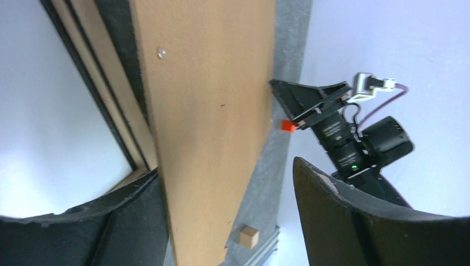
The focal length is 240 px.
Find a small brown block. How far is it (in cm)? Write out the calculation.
Position in the image: (249, 233)
Edge pixels: (240, 233), (257, 241)
Apparent size = √((257 − 240)² + (241 − 233)²) = 19 px
True size ≈ 4.0 cm
Distance from the camera = focal length × true size ÷ apparent size = 240 × 4.0 ÷ 19 = 50.5 cm
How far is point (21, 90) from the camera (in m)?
0.15
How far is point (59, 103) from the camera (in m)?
0.17
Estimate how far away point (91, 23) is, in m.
0.17
